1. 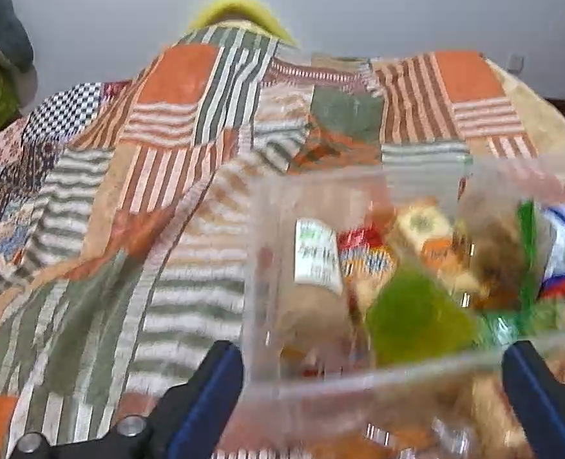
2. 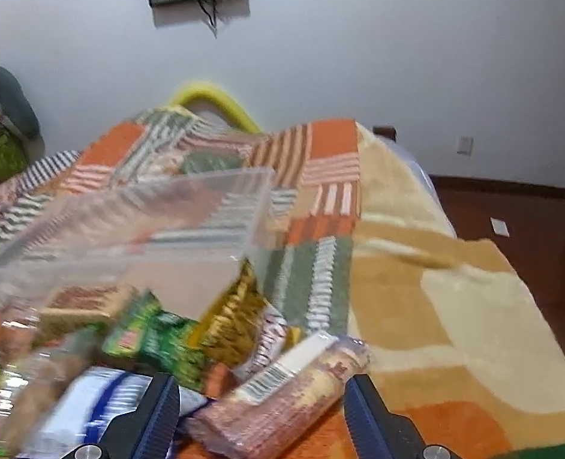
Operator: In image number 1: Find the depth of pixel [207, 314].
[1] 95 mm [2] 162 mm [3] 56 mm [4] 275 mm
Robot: [4]
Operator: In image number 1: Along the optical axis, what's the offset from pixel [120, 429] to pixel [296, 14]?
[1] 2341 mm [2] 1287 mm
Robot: [2]
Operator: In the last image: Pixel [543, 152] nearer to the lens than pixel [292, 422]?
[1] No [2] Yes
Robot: [1]
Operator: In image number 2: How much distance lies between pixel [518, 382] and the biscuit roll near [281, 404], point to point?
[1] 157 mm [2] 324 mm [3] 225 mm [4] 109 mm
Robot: [1]
